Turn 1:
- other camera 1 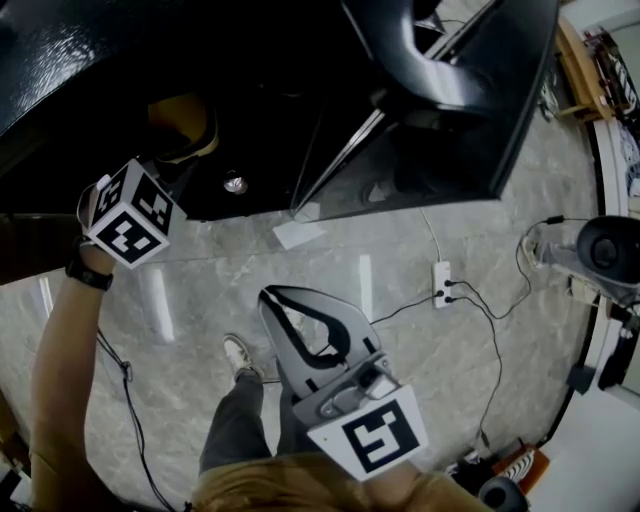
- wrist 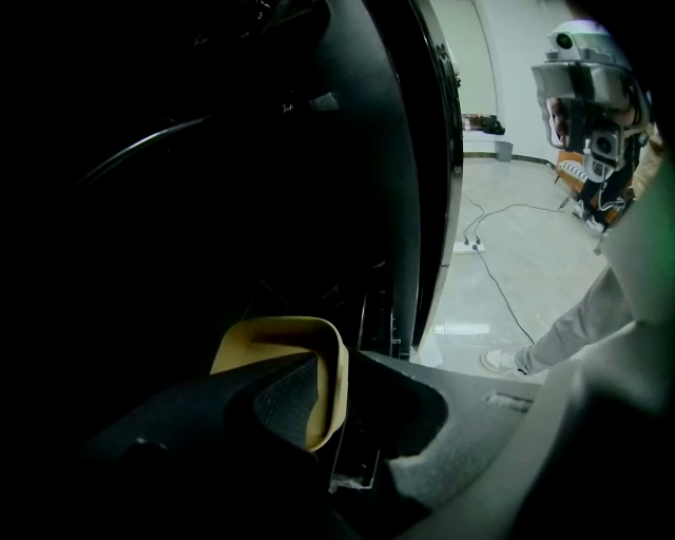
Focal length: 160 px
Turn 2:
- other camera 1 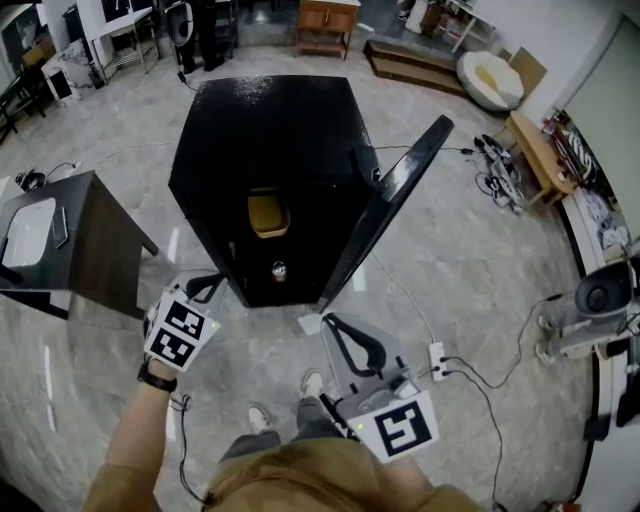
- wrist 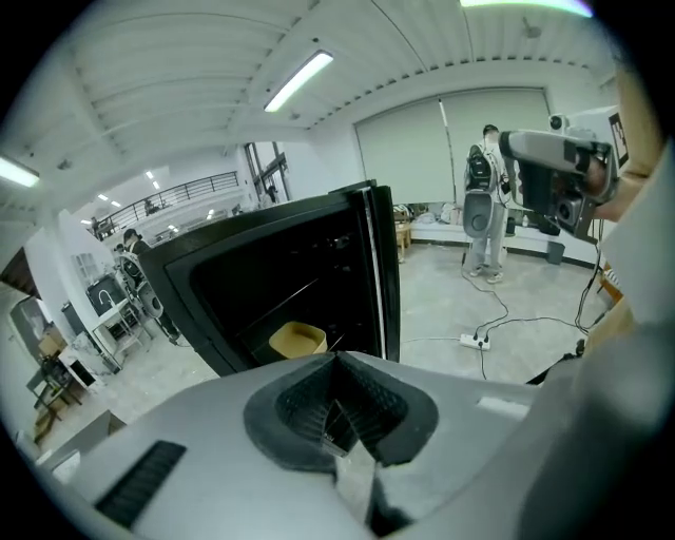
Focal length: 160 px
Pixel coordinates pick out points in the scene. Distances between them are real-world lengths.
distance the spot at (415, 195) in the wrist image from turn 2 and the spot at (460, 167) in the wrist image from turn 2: 115.1 centimeters
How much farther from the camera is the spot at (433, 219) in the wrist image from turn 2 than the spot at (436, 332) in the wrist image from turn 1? 239.6 centimeters
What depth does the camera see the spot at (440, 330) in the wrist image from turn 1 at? 75.0 centimeters
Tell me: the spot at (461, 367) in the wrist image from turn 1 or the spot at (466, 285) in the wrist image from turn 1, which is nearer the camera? the spot at (461, 367) in the wrist image from turn 1
